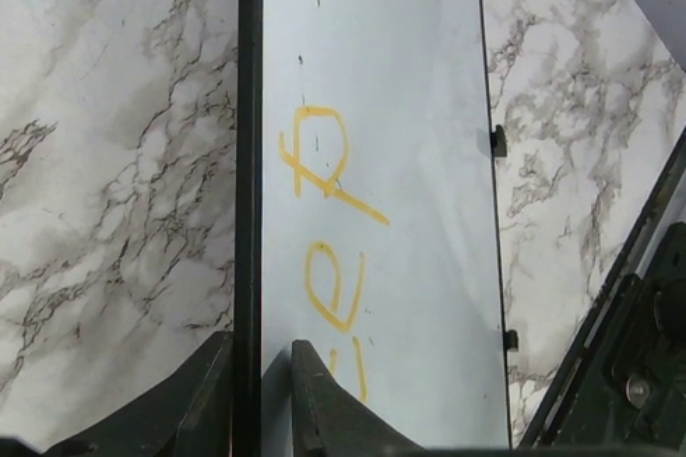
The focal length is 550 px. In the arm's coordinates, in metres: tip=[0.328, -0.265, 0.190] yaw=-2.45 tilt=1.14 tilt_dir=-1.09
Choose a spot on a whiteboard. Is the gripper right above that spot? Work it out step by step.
Whiteboard: at (390, 112)
Going straight down, the gripper lands at: (258, 353)
Gap right in the picture ≈ 0.078 m
Gap up in the picture ≈ 0.111 m
Picture right, in the arm's axes = (cos(yaw), sin(yaw)) = (cos(-2.45), sin(-2.45)) = (-0.770, -0.638)
Picture up, in the arm's axes = (-sin(yaw), cos(yaw)) = (0.638, -0.770)
Move = gap right · picture right + gap up · picture up = 0.078 · (-0.770, -0.638) + 0.111 · (0.638, -0.770) = (0.011, -0.135) m
New position = tip + move = (0.328, -0.265) + (0.011, -0.135) = (0.339, -0.400) m
Length of the move = √(0.011² + (-0.135)²) = 0.135 m
Lined up (within 0.02 m)? 0.135 ≥ 0.02, so no
